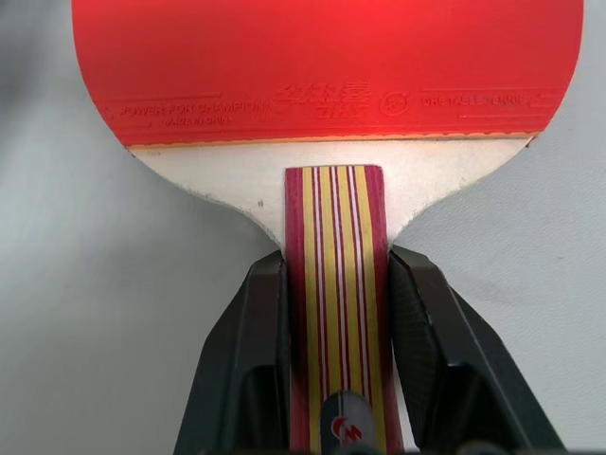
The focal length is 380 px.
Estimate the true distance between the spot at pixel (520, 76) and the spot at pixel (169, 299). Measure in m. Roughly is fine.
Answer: Straight line: 0.11 metres.
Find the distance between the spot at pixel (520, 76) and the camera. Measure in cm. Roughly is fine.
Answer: Looks like 9 centimetres.
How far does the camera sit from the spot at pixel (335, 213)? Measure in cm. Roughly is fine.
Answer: Its depth is about 9 centimetres.
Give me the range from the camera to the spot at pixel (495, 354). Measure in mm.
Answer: Maybe 61 millimetres.
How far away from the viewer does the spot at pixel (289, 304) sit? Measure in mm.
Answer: Close to 83 millimetres.
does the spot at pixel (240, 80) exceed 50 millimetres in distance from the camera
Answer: yes
